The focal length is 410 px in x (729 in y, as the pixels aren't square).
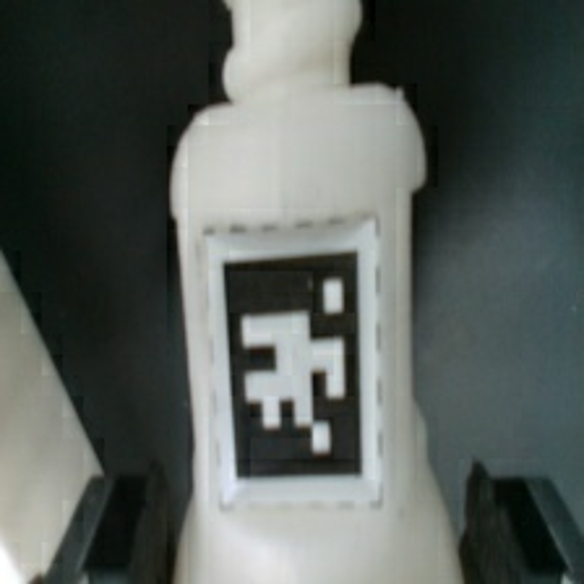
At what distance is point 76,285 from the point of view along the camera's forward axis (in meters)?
0.10

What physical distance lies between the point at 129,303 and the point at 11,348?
27 mm

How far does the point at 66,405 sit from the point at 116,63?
5.0 cm

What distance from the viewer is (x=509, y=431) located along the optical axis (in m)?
0.12

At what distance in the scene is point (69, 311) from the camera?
10.3cm

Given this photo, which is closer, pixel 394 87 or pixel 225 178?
pixel 225 178

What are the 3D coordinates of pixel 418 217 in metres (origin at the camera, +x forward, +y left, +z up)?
(0.102, -0.030, 0.010)

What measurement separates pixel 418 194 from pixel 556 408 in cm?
5.6

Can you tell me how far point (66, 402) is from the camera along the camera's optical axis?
105 mm

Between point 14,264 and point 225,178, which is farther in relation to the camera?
point 14,264

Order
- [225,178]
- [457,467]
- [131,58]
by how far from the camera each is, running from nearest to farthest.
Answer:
1. [225,178]
2. [131,58]
3. [457,467]

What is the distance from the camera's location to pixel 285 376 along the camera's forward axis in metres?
0.06

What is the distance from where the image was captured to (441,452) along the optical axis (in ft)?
0.39

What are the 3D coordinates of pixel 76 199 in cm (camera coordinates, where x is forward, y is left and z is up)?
(9.7, 5.2, 1.2)

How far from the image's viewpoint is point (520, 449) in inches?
4.66

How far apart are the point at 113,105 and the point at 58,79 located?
1.2 centimetres

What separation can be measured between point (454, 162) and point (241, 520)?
72 millimetres

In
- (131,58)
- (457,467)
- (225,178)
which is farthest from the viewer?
(457,467)

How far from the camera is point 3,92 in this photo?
92mm

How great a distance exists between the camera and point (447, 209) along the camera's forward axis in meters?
0.10

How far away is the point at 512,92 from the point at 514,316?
0.03m

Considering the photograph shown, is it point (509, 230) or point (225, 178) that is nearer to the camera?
point (225, 178)

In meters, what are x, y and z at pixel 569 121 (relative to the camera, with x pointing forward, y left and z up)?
(0.099, -0.066, 0.023)
